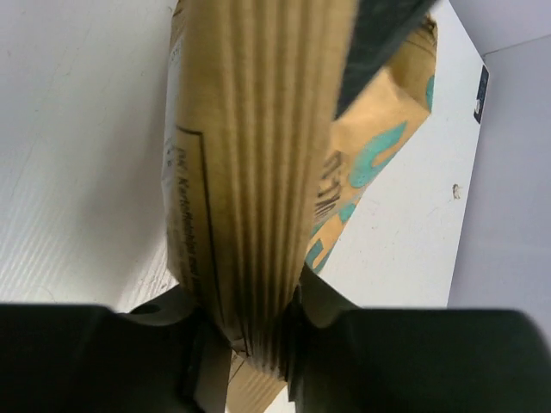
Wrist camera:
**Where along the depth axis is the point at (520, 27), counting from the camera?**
23.2 in

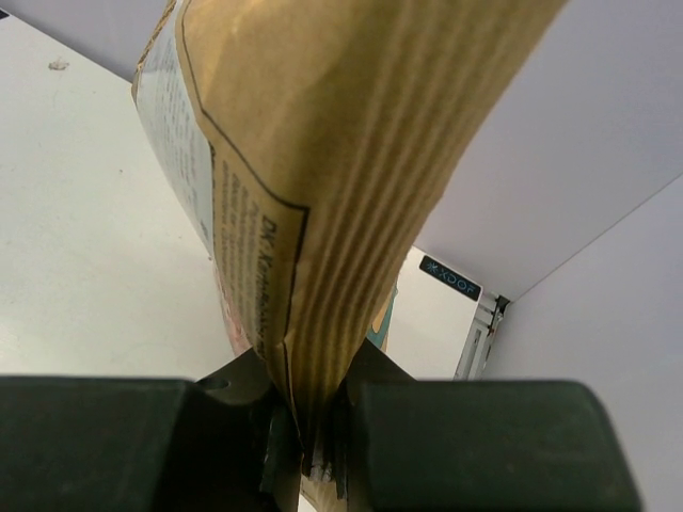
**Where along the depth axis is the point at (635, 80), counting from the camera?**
16.6 in

